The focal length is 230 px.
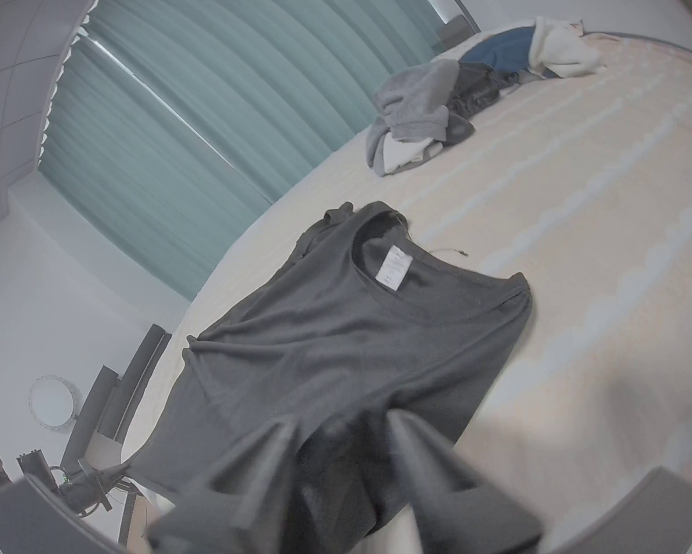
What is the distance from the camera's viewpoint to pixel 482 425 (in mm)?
88

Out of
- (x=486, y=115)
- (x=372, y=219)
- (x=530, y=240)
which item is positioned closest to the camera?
(x=530, y=240)

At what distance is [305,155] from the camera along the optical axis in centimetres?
145.8

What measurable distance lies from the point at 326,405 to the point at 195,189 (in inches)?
78.14

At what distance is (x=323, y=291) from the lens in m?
0.253

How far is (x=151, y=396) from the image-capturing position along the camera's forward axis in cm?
54.7

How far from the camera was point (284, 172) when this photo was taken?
1524mm

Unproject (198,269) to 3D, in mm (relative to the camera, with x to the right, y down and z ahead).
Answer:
(-1457, -101, 2018)

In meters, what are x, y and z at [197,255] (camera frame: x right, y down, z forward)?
(-1.410, -0.223, 1.926)

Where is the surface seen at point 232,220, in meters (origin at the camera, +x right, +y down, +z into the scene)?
(-0.925, -0.477, 1.730)

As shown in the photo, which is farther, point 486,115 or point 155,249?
point 155,249

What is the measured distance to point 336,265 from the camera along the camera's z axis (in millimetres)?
262

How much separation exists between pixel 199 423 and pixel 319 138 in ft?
5.258

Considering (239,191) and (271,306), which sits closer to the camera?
(271,306)

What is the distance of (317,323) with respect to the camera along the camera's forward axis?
22.4 cm

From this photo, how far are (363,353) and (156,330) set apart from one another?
104.30 inches

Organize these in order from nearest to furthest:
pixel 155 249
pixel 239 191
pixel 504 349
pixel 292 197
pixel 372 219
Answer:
1. pixel 504 349
2. pixel 372 219
3. pixel 292 197
4. pixel 239 191
5. pixel 155 249

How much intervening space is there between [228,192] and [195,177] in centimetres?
29.8

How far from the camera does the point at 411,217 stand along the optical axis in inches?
9.79

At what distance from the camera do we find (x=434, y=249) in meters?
0.194

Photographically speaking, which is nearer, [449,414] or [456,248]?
[449,414]

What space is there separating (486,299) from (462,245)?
0.194 ft

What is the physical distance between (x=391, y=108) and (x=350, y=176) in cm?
21.7
